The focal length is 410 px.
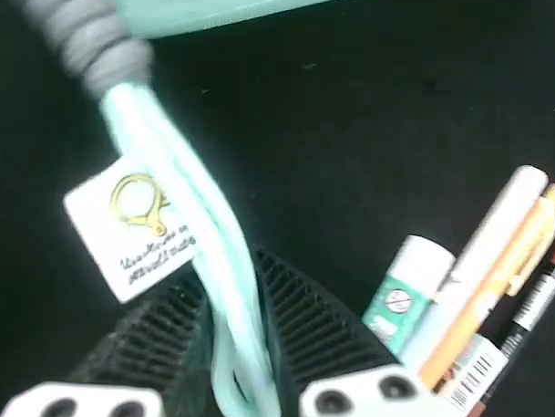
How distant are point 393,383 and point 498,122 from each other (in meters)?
0.15

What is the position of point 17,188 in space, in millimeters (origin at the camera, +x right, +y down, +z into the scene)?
(-106, -8, 170)

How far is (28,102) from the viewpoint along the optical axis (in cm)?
16.9

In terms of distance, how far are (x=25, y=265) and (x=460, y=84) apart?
203 millimetres

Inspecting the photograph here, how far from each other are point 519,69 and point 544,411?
0.532 feet

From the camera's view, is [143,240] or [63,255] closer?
[143,240]

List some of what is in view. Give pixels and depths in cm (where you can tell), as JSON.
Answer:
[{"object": "white tag", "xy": [135, 229], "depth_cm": 11.0}, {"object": "short green-and-white tube", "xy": [405, 287]}, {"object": "grey collar", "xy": [87, 36]}]

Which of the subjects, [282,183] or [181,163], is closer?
[181,163]

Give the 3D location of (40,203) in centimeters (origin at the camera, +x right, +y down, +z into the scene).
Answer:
(-9.8, -0.2, 17.2)

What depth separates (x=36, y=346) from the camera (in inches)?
6.76

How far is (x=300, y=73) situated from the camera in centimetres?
17.4

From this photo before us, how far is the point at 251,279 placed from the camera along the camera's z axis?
0.12 m

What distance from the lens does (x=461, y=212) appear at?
0.618ft

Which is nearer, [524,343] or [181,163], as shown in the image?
[181,163]

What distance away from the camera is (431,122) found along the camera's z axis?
184 mm

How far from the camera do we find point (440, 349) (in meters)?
0.17

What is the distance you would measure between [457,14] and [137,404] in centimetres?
19.4

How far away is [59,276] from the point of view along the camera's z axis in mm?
173
